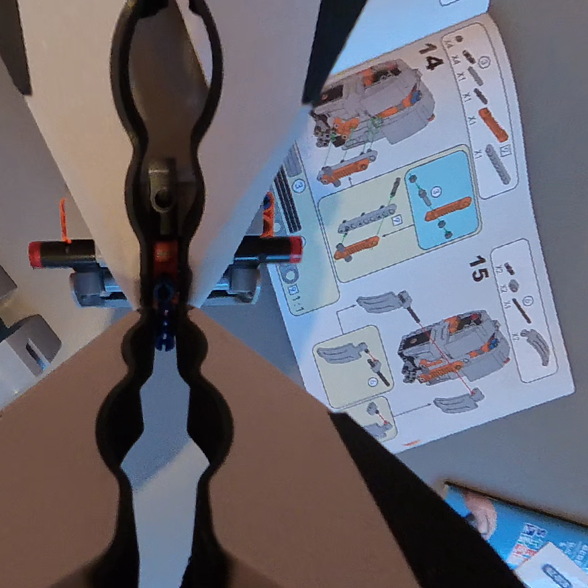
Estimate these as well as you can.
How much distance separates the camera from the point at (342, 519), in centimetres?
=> approx. 7.6 cm
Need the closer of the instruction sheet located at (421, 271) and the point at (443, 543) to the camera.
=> the point at (443, 543)
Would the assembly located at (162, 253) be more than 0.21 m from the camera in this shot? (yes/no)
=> no
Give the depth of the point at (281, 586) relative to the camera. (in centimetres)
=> approx. 6.5 cm
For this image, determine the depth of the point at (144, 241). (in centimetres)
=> approx. 13.3 cm
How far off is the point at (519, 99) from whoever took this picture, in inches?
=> approx. 11.3 in
